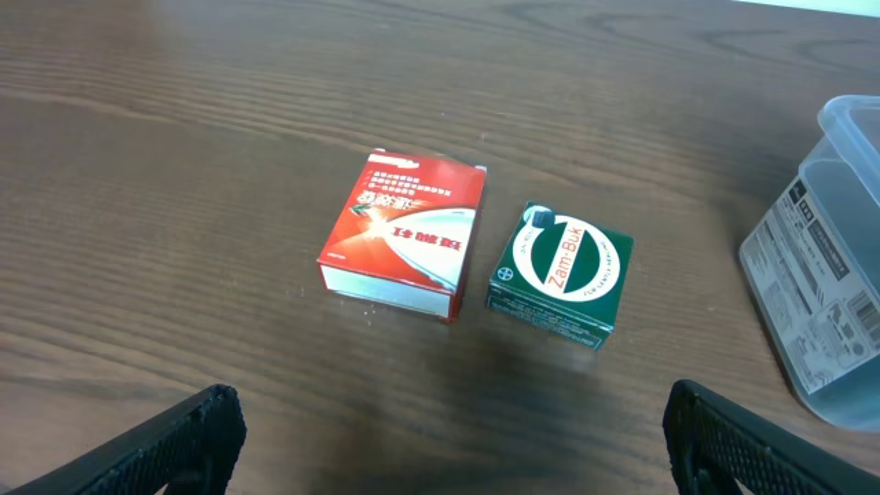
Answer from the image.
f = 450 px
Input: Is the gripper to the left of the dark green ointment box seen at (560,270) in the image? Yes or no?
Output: yes
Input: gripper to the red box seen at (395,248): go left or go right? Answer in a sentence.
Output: The lateral correction needed for the red box seen at (395,248) is to the left.
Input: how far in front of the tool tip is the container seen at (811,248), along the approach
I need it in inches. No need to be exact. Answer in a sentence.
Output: Along where the gripper points, the separation between its tips and the container seen at (811,248) is 5 inches.
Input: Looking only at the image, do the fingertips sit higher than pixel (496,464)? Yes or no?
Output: Yes.
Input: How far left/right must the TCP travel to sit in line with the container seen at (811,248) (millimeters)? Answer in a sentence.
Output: To line the gripper up with the container seen at (811,248), it needs to move 172 millimeters right.
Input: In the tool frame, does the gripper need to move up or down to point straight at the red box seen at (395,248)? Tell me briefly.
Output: Shift down.
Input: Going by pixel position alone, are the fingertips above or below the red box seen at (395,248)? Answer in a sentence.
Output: In the photo, the fingertips are below the red box seen at (395,248).
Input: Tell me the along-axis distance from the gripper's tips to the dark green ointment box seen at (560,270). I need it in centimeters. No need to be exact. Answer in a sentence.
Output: Depth-wise, along the approach, the dark green ointment box seen at (560,270) lies in front of the fingers by 13 centimeters.
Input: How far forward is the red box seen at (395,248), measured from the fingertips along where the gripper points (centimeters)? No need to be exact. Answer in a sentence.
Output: The along-axis distance from the fingertips to the red box seen at (395,248) works out to 13 centimeters.
